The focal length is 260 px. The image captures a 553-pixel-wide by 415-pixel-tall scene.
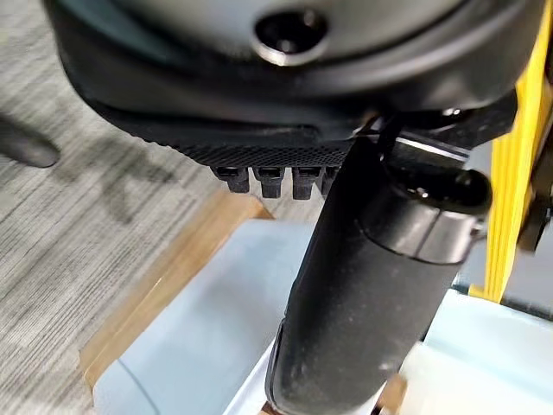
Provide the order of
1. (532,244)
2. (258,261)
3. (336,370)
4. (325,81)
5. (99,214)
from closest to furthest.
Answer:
1. (325,81)
2. (336,370)
3. (258,261)
4. (99,214)
5. (532,244)

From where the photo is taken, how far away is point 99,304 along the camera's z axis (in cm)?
58.6

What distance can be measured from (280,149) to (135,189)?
606 mm

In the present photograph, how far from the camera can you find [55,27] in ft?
0.143

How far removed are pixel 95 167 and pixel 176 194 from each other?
170mm

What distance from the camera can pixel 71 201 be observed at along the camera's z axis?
51.9 centimetres

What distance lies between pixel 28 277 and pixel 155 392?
0.371m

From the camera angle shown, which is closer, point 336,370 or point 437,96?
point 437,96

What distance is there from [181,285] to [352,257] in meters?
0.525

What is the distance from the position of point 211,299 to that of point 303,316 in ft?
1.323

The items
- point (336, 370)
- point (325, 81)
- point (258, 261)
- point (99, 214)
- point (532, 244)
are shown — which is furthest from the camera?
point (532, 244)

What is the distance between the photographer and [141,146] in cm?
57.5

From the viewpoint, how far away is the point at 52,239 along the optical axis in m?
0.511

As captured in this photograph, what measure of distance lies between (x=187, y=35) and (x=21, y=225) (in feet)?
2.127

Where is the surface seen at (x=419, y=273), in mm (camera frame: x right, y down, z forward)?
(32, 13, 64)

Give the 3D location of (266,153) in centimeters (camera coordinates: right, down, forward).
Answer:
(-0.8, -2.3, 9.3)

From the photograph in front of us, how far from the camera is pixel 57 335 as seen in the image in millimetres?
546

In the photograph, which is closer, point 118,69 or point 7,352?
point 118,69

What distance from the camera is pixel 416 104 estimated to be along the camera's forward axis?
0.051 metres

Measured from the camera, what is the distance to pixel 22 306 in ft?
1.637

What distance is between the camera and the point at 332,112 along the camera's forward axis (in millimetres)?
53

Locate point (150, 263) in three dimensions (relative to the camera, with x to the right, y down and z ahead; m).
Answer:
(-0.337, 0.106, 0.640)

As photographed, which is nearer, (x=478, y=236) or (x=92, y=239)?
(x=478, y=236)
